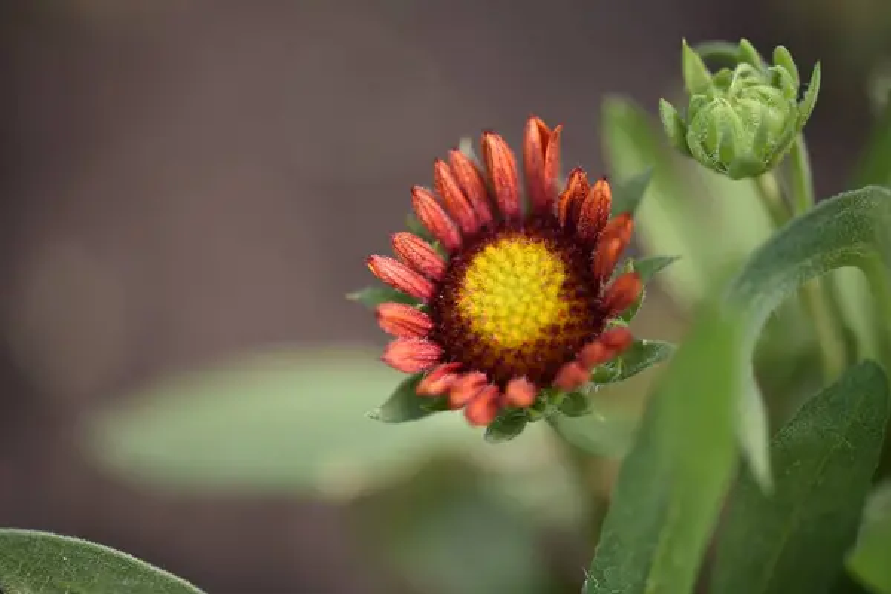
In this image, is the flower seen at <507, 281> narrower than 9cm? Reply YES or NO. YES
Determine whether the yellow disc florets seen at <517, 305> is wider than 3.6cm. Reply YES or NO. NO
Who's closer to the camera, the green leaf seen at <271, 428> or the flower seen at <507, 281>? The flower
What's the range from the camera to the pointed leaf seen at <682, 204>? Around 28.8cm
